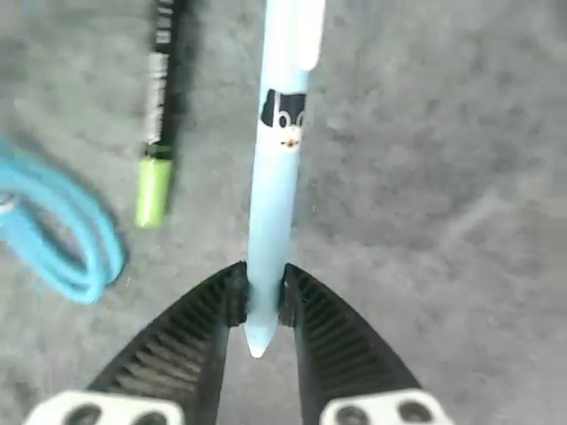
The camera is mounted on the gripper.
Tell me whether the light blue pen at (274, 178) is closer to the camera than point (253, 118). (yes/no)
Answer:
yes
